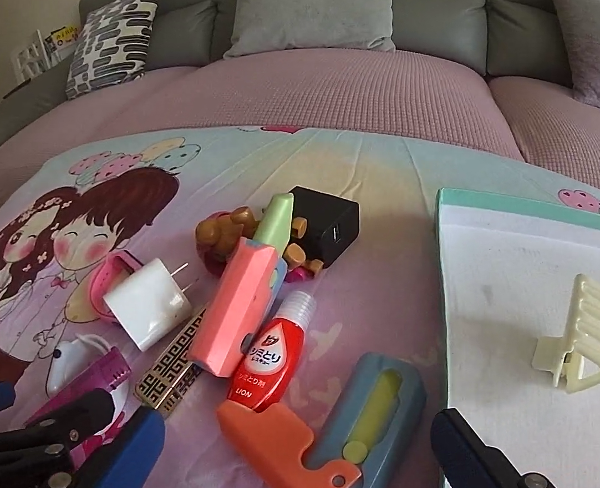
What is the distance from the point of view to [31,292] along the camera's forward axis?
0.246 metres

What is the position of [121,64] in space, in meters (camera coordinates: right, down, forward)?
(-0.539, -0.594, 0.859)

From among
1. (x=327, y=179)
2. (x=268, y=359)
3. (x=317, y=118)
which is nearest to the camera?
(x=268, y=359)

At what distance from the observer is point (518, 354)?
15.3 cm

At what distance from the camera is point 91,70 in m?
0.870

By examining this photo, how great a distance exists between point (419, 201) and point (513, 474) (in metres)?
0.219

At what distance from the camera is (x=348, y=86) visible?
0.490 meters

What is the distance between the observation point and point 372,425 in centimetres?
12.9

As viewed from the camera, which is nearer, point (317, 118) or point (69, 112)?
point (317, 118)

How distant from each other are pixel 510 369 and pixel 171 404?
184mm

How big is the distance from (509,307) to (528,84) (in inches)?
28.05

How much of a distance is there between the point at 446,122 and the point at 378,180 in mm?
203

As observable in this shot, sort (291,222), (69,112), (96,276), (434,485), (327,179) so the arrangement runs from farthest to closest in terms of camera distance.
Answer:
(69,112)
(327,179)
(96,276)
(291,222)
(434,485)

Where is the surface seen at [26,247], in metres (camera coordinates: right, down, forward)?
(-0.301, -0.014, 0.291)

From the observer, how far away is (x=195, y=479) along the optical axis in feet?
0.426

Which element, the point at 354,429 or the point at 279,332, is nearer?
the point at 354,429

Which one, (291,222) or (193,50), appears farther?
(193,50)

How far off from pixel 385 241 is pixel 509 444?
150 millimetres

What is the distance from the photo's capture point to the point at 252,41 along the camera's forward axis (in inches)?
28.30

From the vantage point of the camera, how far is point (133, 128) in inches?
20.64

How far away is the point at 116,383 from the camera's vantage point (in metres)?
0.149

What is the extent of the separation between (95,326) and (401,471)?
0.713 ft

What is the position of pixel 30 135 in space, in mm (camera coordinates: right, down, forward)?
(-821, -392, 783)
